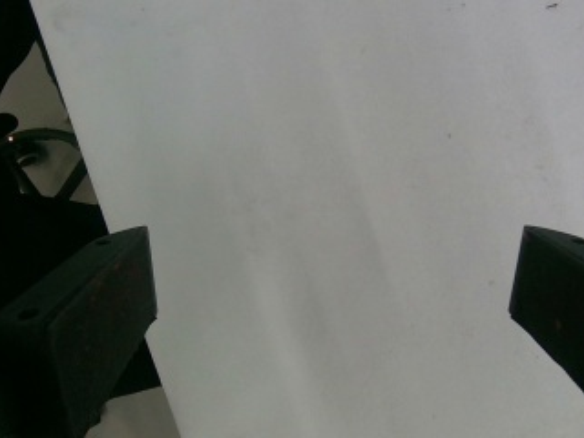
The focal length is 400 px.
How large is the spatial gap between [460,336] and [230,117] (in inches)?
5.86

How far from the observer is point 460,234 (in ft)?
0.600

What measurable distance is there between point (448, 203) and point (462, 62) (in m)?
0.064

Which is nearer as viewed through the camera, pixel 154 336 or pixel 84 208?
pixel 154 336

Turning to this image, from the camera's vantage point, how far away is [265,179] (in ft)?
0.603

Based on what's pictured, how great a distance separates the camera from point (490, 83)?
17.7 centimetres

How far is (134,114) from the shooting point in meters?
0.183

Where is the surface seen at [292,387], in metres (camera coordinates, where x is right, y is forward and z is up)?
(0.000, 0.191, -0.082)

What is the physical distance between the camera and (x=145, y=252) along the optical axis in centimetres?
9.3

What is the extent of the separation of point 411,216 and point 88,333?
0.482ft

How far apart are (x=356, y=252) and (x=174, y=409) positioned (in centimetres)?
11.8

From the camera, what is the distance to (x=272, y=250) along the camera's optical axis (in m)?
0.186

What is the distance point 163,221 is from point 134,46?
8.1cm

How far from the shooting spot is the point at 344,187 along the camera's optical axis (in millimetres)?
183

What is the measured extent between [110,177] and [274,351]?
0.370 ft

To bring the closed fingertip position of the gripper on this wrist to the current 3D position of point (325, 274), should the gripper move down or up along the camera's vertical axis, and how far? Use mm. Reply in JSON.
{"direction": "down", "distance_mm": 20}

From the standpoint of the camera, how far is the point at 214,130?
18.2 cm

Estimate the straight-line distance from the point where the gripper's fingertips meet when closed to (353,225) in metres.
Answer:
0.074

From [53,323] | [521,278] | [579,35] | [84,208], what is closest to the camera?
[53,323]

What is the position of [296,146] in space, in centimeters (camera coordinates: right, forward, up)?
(0.2, 18.2, 3.3)

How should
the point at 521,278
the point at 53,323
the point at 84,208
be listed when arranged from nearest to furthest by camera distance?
the point at 53,323
the point at 521,278
the point at 84,208

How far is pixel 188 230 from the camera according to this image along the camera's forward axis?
0.613ft

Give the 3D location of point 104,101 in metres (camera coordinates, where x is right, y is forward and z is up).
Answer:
(-0.086, 0.183, 0.054)

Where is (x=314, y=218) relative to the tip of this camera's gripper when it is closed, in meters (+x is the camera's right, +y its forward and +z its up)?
(0.000, 0.072, 0.007)

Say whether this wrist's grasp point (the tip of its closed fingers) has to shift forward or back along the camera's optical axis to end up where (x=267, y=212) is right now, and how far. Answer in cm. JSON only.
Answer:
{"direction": "forward", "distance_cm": 7.3}

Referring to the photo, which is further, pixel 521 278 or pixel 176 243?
pixel 176 243

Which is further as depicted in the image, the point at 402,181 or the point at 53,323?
the point at 402,181
